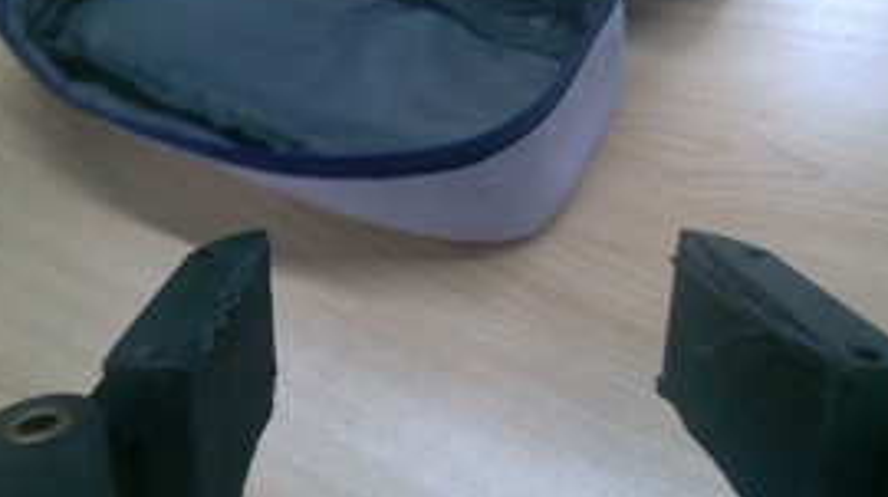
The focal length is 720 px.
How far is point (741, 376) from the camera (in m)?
0.08
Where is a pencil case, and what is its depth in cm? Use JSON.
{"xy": [330, 11], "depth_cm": 27.4}
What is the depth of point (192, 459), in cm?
7.0
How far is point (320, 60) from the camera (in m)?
0.26
